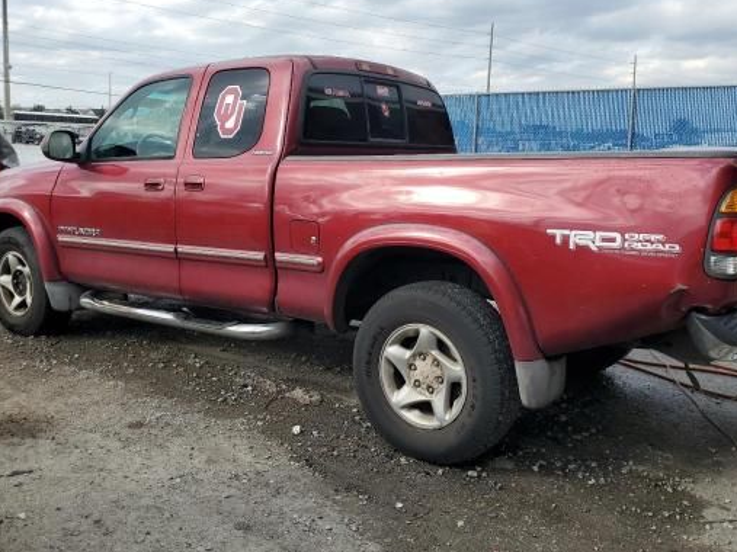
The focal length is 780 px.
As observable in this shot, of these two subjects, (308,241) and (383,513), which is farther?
(308,241)

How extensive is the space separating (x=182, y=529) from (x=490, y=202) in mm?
1799

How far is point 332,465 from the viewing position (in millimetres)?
3658

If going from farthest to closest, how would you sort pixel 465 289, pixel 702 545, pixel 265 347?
pixel 265 347 > pixel 465 289 > pixel 702 545

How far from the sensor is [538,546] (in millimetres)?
2938

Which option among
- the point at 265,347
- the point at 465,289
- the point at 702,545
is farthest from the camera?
the point at 265,347

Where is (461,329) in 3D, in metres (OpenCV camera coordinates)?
(0.41, 0.23, 3.38)

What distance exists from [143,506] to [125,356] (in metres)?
2.25

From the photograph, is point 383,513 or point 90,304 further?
point 90,304

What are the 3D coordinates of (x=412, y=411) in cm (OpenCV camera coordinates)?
(21, 64, 366)

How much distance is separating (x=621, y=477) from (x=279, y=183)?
2187 mm

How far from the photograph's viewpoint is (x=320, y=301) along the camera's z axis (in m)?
3.97

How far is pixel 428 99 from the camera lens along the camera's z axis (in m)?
5.25

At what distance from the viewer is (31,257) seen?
5539 millimetres

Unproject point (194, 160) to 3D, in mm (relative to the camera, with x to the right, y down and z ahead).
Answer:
(-995, -661, 4474)

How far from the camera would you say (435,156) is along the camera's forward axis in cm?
348

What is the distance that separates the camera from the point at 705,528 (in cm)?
307

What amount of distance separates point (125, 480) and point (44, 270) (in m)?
2.40

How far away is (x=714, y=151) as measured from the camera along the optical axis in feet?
9.17

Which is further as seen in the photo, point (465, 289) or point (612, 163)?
point (465, 289)

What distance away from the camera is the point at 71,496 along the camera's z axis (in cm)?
335

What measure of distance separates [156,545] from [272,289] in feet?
5.13

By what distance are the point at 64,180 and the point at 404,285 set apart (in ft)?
8.99
